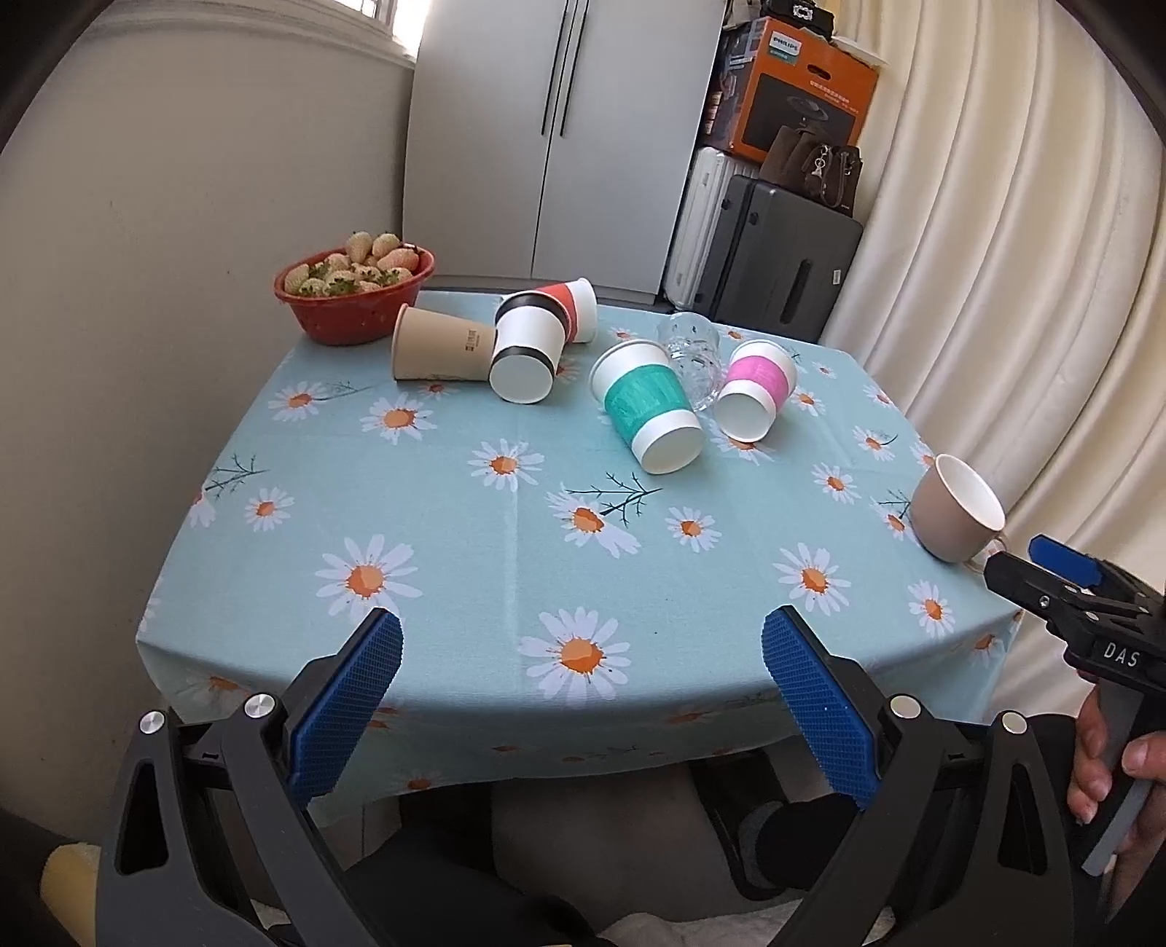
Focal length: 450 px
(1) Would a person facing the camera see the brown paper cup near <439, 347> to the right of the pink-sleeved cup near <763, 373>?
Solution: yes
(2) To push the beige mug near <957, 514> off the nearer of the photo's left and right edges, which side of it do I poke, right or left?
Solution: left
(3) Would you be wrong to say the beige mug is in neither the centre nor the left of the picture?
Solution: no
